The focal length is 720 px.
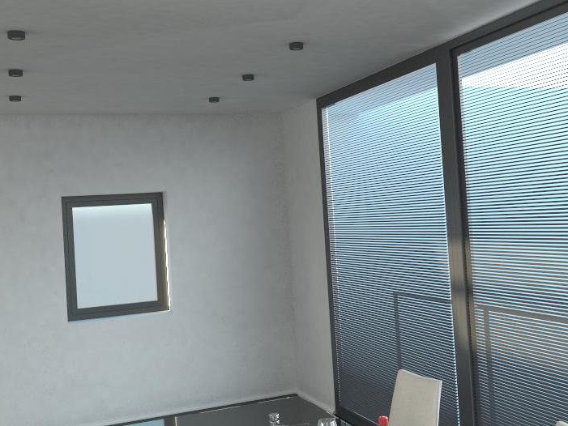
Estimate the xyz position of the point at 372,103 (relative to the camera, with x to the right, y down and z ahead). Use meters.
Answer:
(0.65, -0.81, 5.22)

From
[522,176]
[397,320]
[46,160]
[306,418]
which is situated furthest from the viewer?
[46,160]

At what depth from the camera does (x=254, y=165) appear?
6.90 metres

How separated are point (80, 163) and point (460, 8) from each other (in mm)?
3912

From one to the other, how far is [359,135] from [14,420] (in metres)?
3.68

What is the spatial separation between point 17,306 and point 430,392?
418 centimetres

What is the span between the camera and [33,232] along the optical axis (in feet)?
20.4

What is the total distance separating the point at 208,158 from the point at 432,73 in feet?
9.34

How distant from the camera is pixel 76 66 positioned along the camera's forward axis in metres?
4.45

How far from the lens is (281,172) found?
6993 mm

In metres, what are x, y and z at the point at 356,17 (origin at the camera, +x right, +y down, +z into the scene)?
(0.37, -1.00, 3.62)

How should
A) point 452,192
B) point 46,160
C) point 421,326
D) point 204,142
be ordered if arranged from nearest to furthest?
point 452,192 → point 421,326 → point 46,160 → point 204,142

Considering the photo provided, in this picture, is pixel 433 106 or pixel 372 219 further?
pixel 372 219

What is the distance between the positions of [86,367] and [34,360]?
1.39ft

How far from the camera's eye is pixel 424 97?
14.9ft

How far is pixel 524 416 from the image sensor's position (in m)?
3.77

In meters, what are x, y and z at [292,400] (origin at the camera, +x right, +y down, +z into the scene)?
(0.04, 0.99, 3.83)

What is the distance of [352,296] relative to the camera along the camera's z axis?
5.72m

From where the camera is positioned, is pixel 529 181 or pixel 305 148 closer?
pixel 529 181

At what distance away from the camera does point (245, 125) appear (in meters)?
6.88

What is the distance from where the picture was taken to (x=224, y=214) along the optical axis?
679 centimetres

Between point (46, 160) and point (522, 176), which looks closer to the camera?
point (522, 176)

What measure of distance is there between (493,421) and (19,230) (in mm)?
4141
